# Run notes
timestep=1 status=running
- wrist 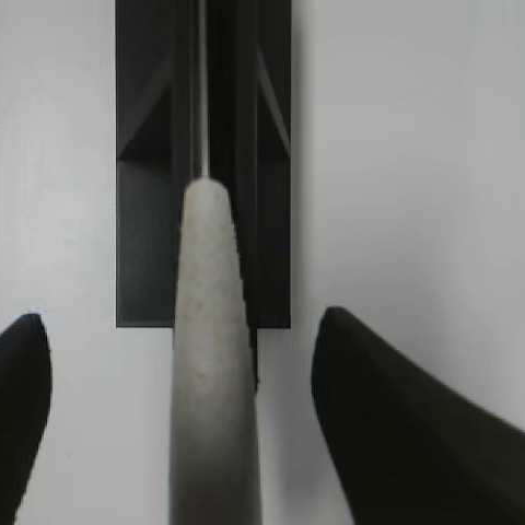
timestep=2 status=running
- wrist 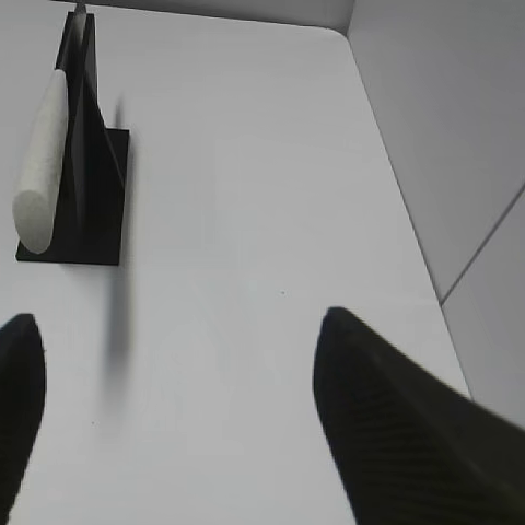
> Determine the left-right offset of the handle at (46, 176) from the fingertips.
6.5 cm to the left
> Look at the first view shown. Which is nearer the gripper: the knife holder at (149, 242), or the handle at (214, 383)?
the handle
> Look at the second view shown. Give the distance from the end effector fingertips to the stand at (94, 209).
~33.2 cm
